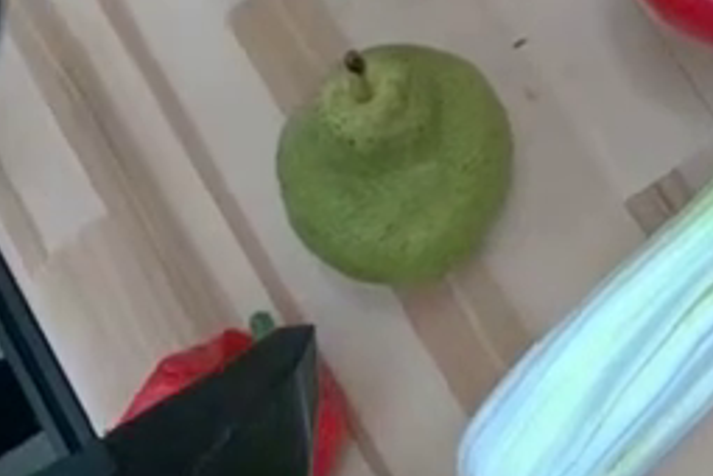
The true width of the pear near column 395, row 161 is 0.079 m.
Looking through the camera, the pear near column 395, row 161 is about 0.267 m away.
